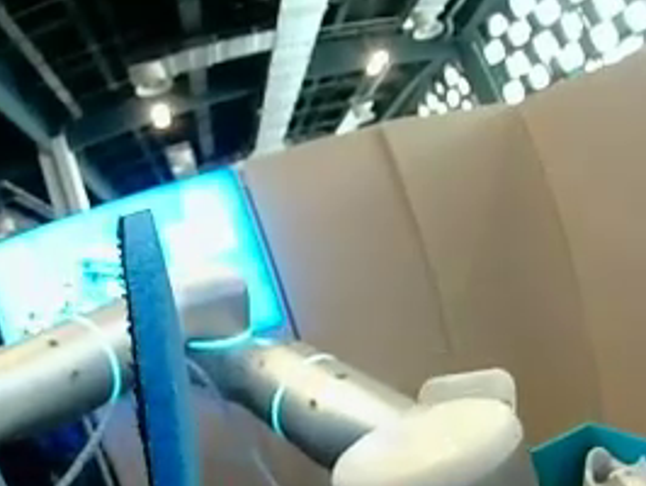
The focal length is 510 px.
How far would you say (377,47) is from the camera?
574.7 centimetres

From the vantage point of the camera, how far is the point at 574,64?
157.13 inches

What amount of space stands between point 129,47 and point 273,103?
1748 mm

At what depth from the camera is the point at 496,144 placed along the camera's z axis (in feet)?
7.761

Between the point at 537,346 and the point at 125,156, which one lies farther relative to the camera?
the point at 125,156

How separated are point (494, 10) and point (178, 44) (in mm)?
3227

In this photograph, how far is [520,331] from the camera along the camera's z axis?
228.0 centimetres

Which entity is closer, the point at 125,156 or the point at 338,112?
the point at 125,156

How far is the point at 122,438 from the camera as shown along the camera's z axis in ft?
6.633

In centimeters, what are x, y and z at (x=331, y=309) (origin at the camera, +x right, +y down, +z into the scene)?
(3.6, 27.9, 215.5)

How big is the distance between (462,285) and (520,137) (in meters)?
0.827

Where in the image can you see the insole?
[166,421]

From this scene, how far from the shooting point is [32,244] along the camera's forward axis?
1.693 meters

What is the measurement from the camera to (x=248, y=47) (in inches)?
196.08

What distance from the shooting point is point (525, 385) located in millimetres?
2261

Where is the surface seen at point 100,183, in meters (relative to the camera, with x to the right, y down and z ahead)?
(-2.687, -0.846, 5.972)

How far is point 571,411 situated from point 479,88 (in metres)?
4.061

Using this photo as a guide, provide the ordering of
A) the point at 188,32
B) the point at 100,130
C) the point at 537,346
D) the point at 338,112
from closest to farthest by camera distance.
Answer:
the point at 537,346, the point at 188,32, the point at 100,130, the point at 338,112
